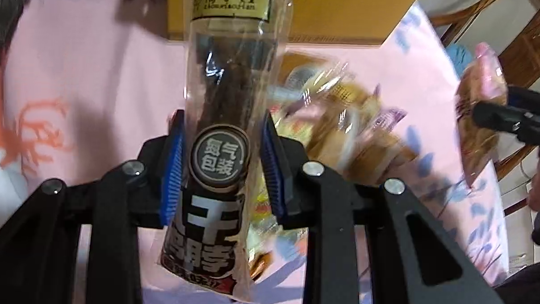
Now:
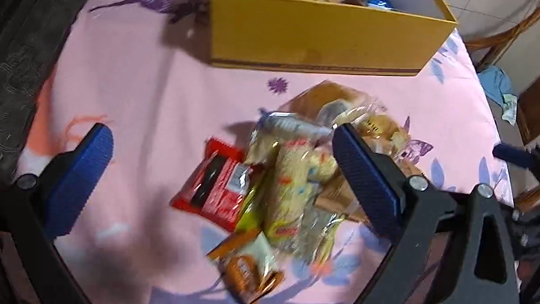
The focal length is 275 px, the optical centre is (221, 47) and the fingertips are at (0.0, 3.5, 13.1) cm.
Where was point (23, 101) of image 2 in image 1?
out of view
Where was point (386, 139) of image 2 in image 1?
[357, 107]
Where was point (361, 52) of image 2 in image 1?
[323, 22]
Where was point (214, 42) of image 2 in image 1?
[171, 16]
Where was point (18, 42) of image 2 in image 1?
out of view
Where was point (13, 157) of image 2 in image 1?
out of view
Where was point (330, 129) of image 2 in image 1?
[302, 93]
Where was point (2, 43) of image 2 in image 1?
out of view
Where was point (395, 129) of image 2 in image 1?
[366, 96]
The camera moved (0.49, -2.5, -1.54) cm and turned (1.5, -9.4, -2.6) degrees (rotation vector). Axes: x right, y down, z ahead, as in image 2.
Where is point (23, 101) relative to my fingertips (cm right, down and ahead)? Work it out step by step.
Match in image 1: out of view, so can't triangulate
Depth ≈ 23.1 cm
Right of the camera ≈ -20.9 cm
Down from the camera ≈ 5.8 cm
Offset = (right, down, depth) − fingertips = (-20.9, 5.8, 23.1) − (0.0, 3.5, 13.1) = (-20.9, 2.3, 10.0) cm
Between the fingers? no
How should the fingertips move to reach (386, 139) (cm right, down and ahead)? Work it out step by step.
Match in image 1: (357, 107)
Lens distortion: too large to triangulate
Depth ≈ 25.8 cm
Right of the camera ≈ 18.7 cm
Down from the camera ≈ 10.4 cm
Offset = (right, down, depth) − fingertips = (18.7, 10.4, 25.8) − (0.0, 3.5, 13.1) = (18.7, 6.9, 12.7) cm
Between the fingers? no
